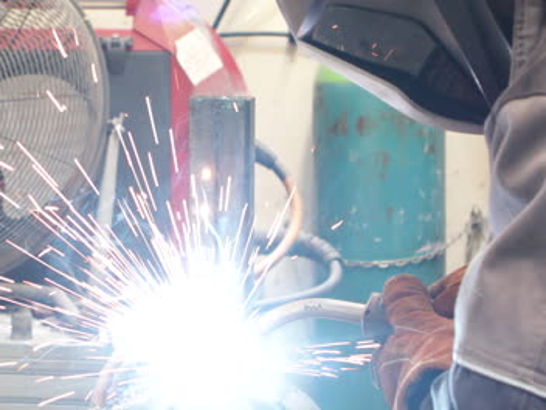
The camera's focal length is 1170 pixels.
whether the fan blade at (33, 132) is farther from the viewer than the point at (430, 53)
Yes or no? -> Yes.
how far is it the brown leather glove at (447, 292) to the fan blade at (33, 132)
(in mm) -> ~613 mm.
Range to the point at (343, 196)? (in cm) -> ~205 cm.
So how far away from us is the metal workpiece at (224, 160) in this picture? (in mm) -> ~1425 mm.
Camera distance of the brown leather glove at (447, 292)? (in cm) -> ~150 cm.
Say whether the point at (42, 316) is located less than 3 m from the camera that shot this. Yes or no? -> Yes.
